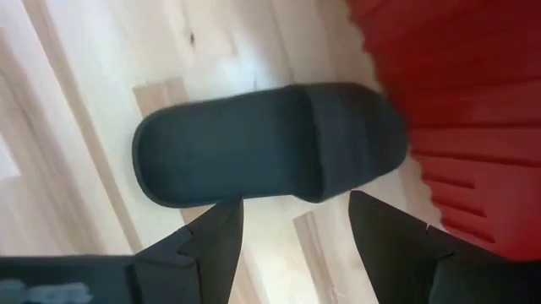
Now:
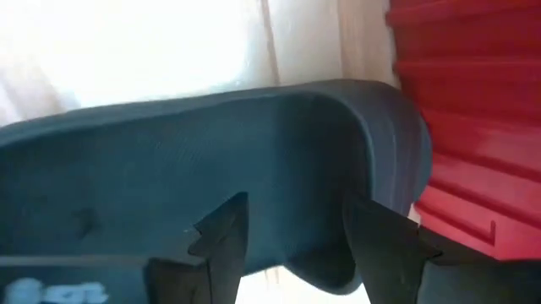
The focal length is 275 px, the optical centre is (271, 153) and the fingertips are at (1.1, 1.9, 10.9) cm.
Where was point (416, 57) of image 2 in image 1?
[388, 68]
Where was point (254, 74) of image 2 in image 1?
[274, 74]
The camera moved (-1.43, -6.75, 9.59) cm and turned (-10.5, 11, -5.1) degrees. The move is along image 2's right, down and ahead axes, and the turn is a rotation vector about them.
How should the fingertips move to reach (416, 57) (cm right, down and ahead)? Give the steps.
Match in image 1: (388, 68)
Lens distortion: small
With the camera's turn undone = (388, 68) rotated by (10.5, -11, 5.1) degrees = (345, 25)
Shift in x = 345 - 416 = -71 px
Pixels from centre = 345 - 271 = 74 px
Depth = (focal length * move right - pixels from centre * move ahead) / shift = (275 * (-1.43) - 74 * 9.59) / (-71) = (-393.25 - 709.66) / (-71) = -1102.91 / (-71) = 15.5 cm
Right of the camera ≈ 8.3 cm
Down from the camera ≈ -5.5 cm
From the fingertips = (right, down, depth) - fingertips = (8.3, -5.5, 15.5) - (1.1, 1.9, 10.9) = (7.2, -7.4, 4.6) cm
Would the fingertips close on that exact spot? no
